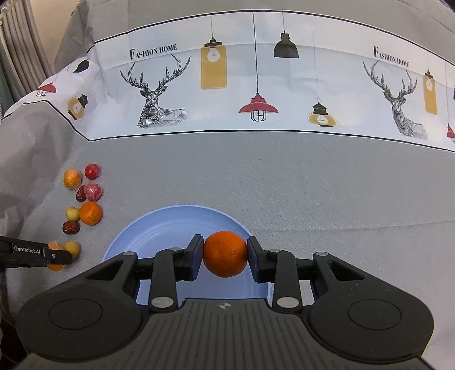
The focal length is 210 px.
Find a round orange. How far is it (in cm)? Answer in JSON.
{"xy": [225, 249], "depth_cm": 13.1}
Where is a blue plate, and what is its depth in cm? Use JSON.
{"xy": [165, 228], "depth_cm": 26.5}
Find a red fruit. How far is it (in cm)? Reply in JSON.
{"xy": [92, 171], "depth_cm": 33.9}
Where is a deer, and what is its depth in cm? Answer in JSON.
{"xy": [153, 116], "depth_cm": 45.2}
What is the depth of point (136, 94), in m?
0.473
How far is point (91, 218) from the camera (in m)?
0.273
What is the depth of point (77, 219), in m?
0.286
